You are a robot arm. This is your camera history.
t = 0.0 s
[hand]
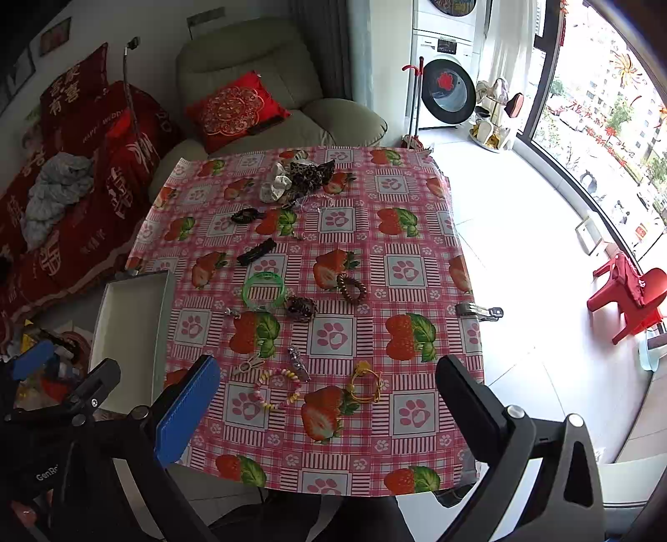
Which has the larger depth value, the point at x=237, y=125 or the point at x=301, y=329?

the point at x=237, y=125

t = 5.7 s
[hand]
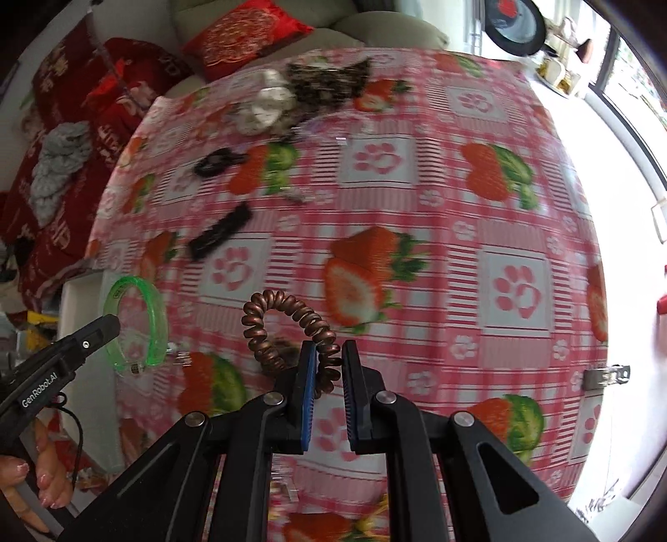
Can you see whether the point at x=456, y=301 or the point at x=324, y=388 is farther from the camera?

the point at x=456, y=301

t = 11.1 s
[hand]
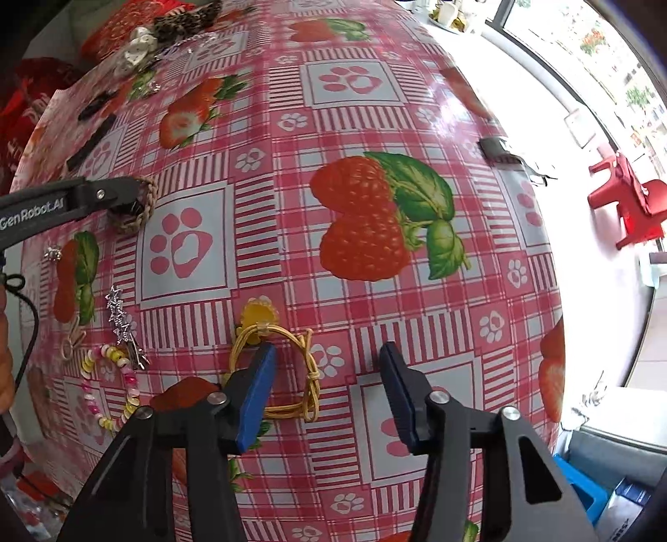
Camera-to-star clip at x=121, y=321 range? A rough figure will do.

12 cm

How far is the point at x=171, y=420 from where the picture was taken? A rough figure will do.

7 cm

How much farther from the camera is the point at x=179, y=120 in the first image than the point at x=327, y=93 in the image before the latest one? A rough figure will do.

106 cm

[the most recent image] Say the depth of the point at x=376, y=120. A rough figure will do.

15 cm

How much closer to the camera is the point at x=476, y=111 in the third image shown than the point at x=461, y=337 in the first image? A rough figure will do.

23 cm

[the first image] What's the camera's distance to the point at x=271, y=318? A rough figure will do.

42 cm

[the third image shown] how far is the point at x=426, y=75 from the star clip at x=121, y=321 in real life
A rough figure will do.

31 cm

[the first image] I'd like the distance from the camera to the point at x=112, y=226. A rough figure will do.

91 cm

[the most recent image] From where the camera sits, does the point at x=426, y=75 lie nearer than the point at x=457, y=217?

no

